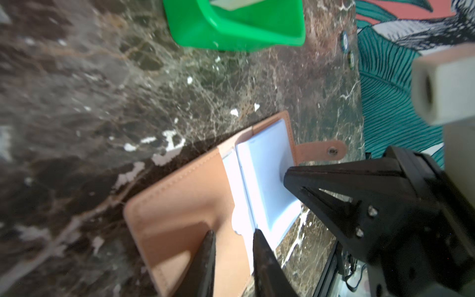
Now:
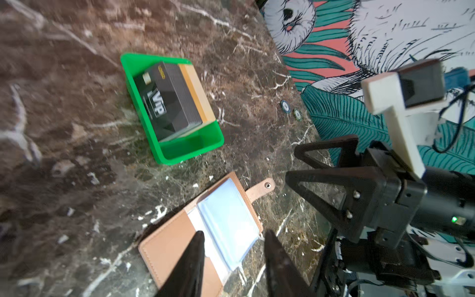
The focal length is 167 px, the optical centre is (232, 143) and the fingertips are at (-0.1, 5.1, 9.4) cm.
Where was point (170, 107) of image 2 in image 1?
out of view
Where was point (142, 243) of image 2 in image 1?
[136, 200]
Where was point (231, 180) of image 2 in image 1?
[284, 123]
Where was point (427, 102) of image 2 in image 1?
out of view
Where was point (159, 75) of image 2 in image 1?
out of view
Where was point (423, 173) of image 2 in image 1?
out of view
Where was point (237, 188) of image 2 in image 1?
[288, 139]
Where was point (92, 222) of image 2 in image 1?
out of view
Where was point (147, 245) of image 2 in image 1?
[144, 205]
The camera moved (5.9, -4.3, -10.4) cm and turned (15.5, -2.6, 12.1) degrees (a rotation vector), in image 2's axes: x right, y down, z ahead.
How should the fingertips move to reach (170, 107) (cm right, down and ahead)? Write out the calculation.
Match in image 1: out of view, so can't triangulate
Estimated depth ≈ 20.5 cm
Right of the camera ≈ -7.7 cm
Down from the camera ≈ -4.1 cm
From the fingertips = (right, down, depth) − fingertips = (-7.7, -4.1, 20.5) − (-0.1, 5.1, 9.4) = (-7.6, -9.2, 11.1) cm
Is that point where the fingertips would close? no
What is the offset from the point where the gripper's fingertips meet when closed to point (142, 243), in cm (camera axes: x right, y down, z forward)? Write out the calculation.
Match in image 1: (136, 200)
Lens distortion: small, but non-square pixels can throw off triangulation
Estimated depth ≈ 16.7 cm
Right of the camera ≈ -9.0 cm
Down from the camera ≈ 9.4 cm
From the fingertips = (right, down, depth) − fingertips = (-9.0, 9.4, 16.7) − (-0.1, 5.1, 9.4) = (-8.9, 4.3, 7.3) cm
Is that point where the fingertips would close? no
